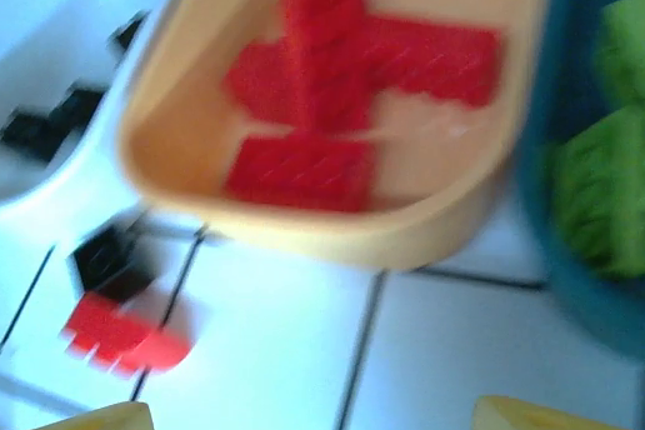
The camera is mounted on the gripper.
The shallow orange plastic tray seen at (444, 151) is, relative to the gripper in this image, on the right.
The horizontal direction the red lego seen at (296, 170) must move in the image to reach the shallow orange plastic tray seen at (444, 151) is right.
